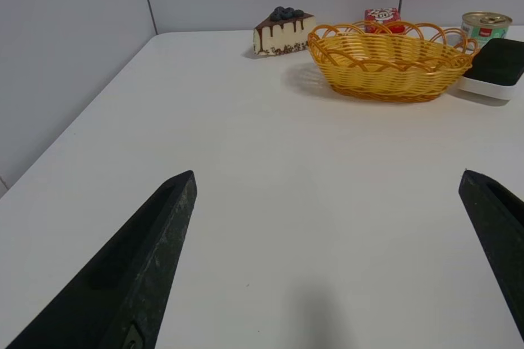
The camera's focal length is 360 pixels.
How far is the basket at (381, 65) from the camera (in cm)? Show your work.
True span ~ 16.4 cm
Edge pixels: (315, 61), (471, 61)
Span in the image = 471 - 315 = 156 px
Distance from the camera = focal length * true span / span in the image = 360 * 16.4 / 156 = 37.8 cm
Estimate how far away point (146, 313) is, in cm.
8.0
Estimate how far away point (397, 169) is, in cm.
31.4
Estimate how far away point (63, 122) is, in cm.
39.0
